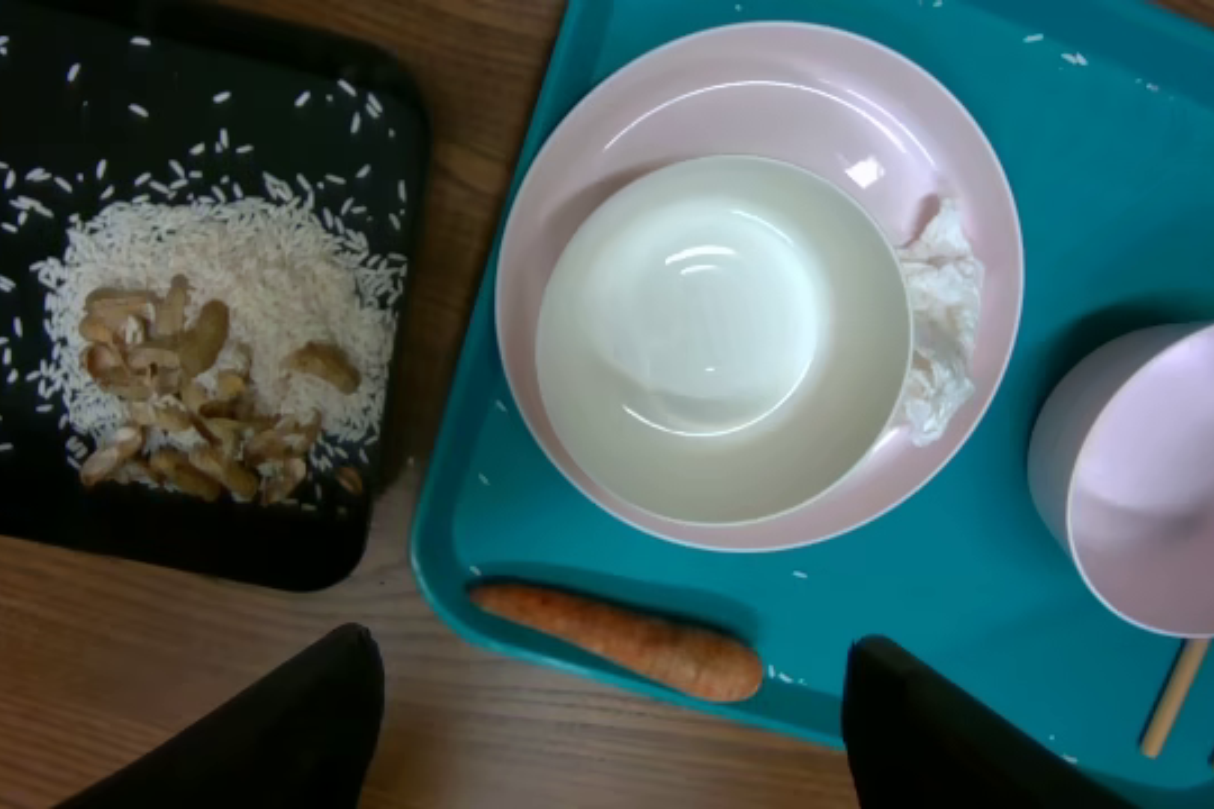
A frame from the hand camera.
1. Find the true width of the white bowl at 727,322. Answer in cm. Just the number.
12.4
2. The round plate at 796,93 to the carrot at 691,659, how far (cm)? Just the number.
21.5
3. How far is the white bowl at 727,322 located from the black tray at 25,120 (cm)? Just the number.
25.9
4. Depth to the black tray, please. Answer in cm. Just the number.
25.4
